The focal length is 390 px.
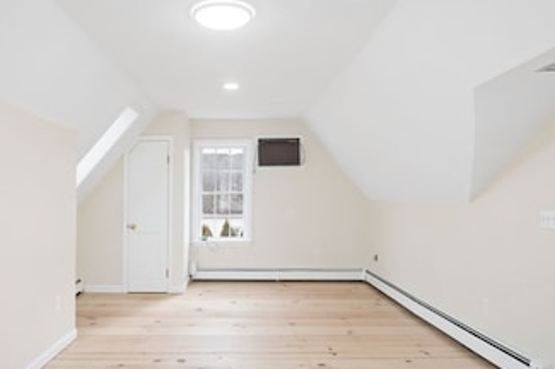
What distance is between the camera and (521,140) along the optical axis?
2921 millimetres

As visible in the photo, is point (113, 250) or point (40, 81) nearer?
point (40, 81)

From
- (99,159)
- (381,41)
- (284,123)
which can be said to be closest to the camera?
(381,41)

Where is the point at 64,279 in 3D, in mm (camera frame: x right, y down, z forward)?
(-1762, 775, 2838)

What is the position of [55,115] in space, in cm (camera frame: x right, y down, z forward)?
(-166, -52, 259)

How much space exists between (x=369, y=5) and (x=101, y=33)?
1.57 meters

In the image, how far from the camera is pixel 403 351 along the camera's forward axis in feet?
10.9

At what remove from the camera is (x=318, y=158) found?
569 centimetres

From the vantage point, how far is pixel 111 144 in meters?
4.06

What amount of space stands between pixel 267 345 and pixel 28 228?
210 cm

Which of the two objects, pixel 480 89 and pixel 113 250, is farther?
pixel 113 250

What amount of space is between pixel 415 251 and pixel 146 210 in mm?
3104

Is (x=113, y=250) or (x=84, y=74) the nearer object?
(x=84, y=74)

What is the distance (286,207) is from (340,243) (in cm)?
92

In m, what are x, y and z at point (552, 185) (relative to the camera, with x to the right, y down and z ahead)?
(1.60, 0.01, 2.75)

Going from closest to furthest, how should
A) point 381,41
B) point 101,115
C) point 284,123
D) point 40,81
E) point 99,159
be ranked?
point 40,81 < point 381,41 < point 101,115 < point 99,159 < point 284,123

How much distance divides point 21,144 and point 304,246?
4.09 meters

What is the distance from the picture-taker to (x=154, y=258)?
15.2 feet

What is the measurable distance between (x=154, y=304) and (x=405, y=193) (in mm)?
3008

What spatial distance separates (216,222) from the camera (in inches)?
216

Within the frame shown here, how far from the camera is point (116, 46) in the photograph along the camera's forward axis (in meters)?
2.51

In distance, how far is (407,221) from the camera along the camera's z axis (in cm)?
467

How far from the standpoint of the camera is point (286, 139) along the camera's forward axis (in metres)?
5.58
